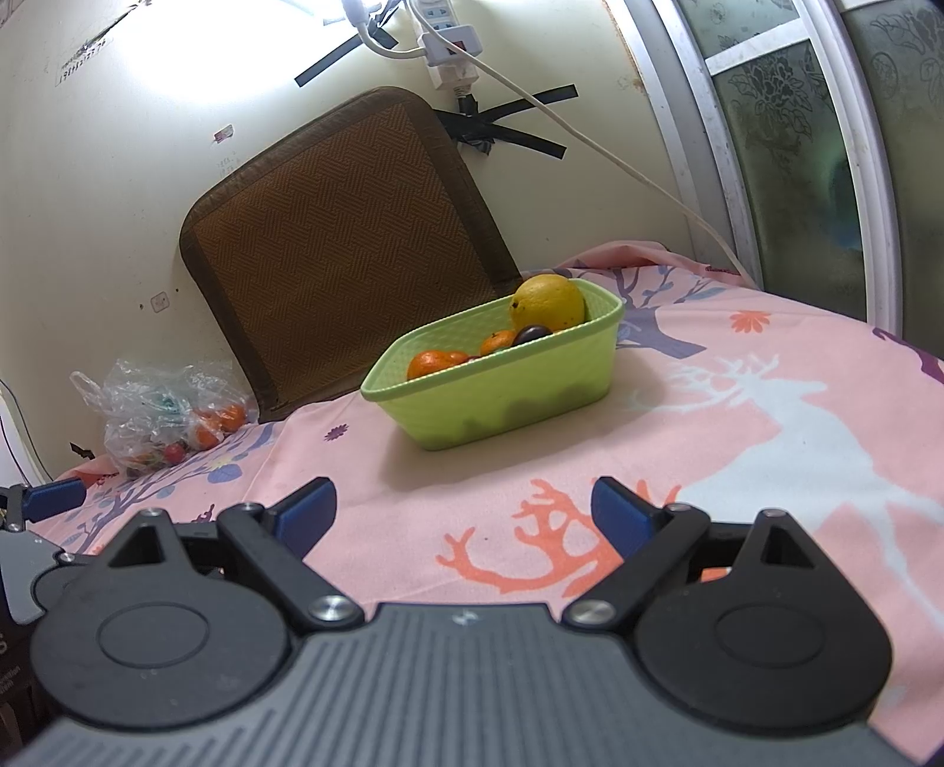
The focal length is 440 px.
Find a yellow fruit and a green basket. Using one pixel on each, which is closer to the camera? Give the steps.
Yellow fruit: at (546, 299), depth ~ 32.0 cm
Green basket: at (506, 390), depth ~ 24.4 cm
Comparison: 24.4 < 32.0
Answer: green basket
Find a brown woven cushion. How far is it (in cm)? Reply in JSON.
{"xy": [359, 232], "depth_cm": 49.3}
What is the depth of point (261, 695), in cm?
3.8
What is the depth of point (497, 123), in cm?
47.3
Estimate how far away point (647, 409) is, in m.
0.225
